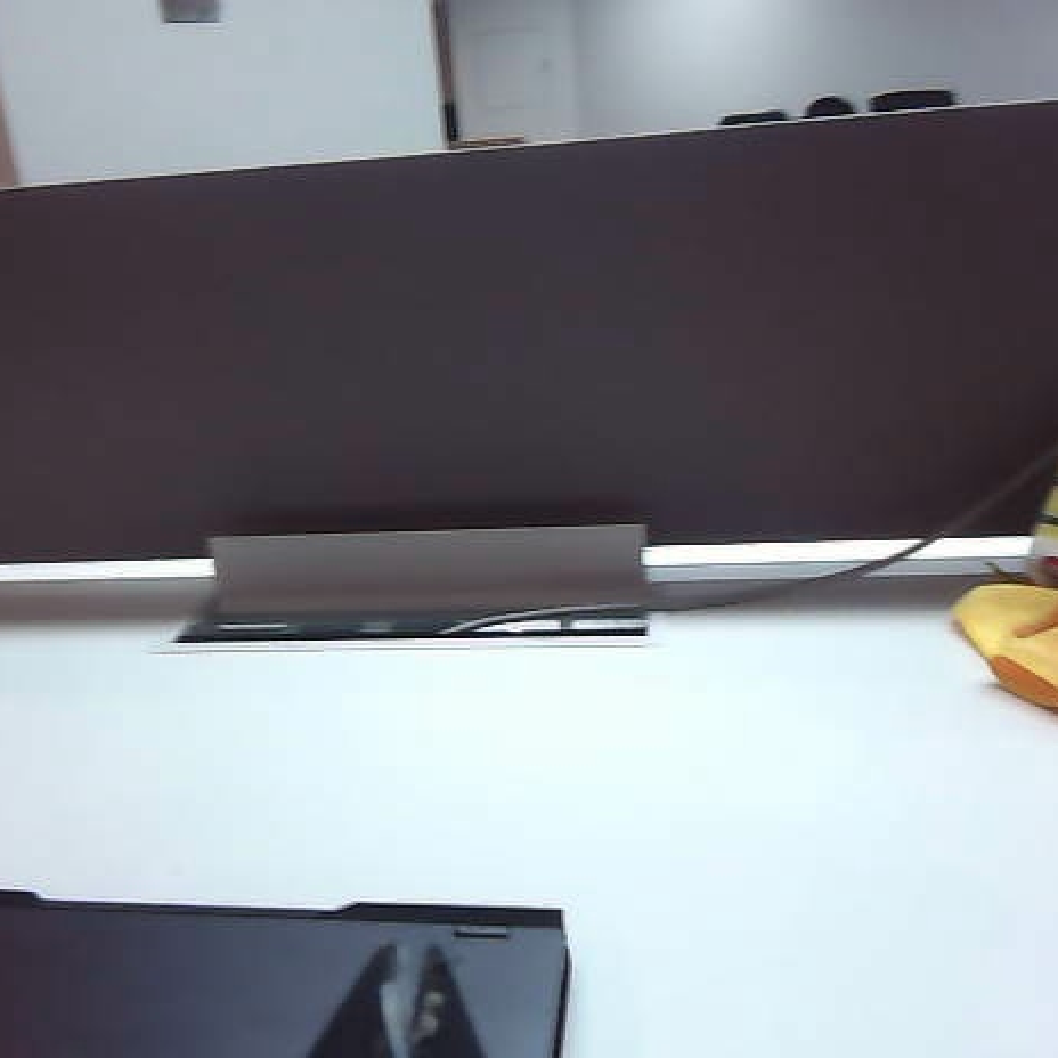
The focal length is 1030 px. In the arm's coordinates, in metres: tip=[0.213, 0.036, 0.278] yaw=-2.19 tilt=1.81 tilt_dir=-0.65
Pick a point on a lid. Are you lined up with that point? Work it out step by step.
Lid: pixel (101, 995)
Where the gripper would land, going straight down: below the image
Gap right in the image ≈ -0.191 m
Gap up in the image ≈ 0.274 m
Image right, in the arm's axes = (cos(yaw), sin(yaw)) = (cos(-2.19), sin(-2.19)) = (-0.580, -0.814)
Image up, in the arm's axes = (-sin(yaw), cos(yaw)) = (0.814, -0.580)
Move = gap right * image right + gap up * image up = -0.191 * (-0.580, -0.814) + 0.274 * (0.814, -0.580) = (0.334, -0.003) m
Target = tip + move = (0.213, 0.036) + (0.334, -0.003) = (0.547, 0.033) m
Distance to move = sqrt(0.334^2 + (-0.003)^2) = 0.334 m
Lined up (within 0.02 m)? 0.334 >= 0.02, so no
